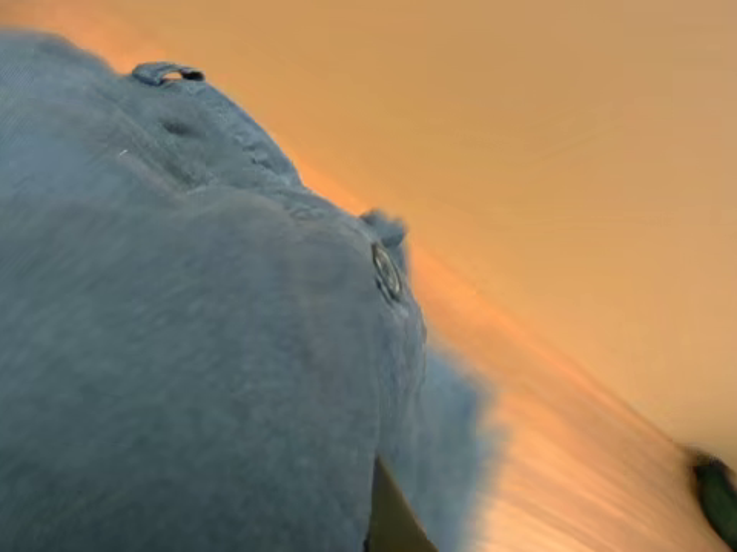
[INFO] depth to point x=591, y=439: 630 mm
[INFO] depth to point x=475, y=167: 479 mm
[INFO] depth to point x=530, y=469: 522 mm
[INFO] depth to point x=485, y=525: 444 mm
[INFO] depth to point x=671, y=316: 581 mm
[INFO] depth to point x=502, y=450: 508 mm
